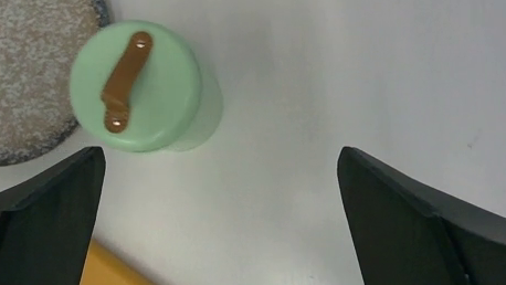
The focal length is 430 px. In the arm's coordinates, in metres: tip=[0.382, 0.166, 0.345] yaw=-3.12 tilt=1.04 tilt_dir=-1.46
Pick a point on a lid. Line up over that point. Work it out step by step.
Lid: pixel (145, 75)
Spot straight below the gripper: (269, 167)
Gap right in the picture ≈ -0.086 m
Gap up in the picture ≈ 0.069 m
Picture right, in the arm's axes = (cos(yaw), sin(yaw)) = (cos(-3.12), sin(-3.12)) = (-1.000, -0.022)
Picture up, in the arm's axes = (-sin(yaw), cos(yaw)) = (0.022, -1.000)
Move = gap right × picture right + gap up × picture up = -0.086 × (-1.000, -0.022) + 0.069 × (0.022, -1.000) = (0.088, -0.067) m
New position = tip + move = (0.382, 0.166) + (0.088, -0.067) = (0.470, 0.099) m
Distance to move = √(0.088² + (-0.067)²) = 0.111 m
Already lined up (within 0.02 m)? 0.111 ≥ 0.02, so no
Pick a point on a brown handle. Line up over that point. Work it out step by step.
Brown handle: pixel (120, 83)
Spot straight below the gripper: (269, 167)
Gap right in the picture ≈ -0.100 m
Gap up in the picture ≈ 0.060 m
Picture right, in the arm's axes = (cos(yaw), sin(yaw)) = (cos(-3.12), sin(-3.12)) = (-1.000, -0.022)
Picture up, in the arm's axes = (-sin(yaw), cos(yaw)) = (0.022, -1.000)
Move = gap right × picture right + gap up × picture up = -0.100 × (-1.000, -0.022) + 0.060 × (0.022, -1.000) = (0.101, -0.058) m
New position = tip + move = (0.382, 0.166) + (0.101, -0.058) = (0.483, 0.108) m
Distance to move = √(0.101² + (-0.058)²) = 0.116 m
Already lined up (within 0.02 m)? 0.116 ≥ 0.02, so no
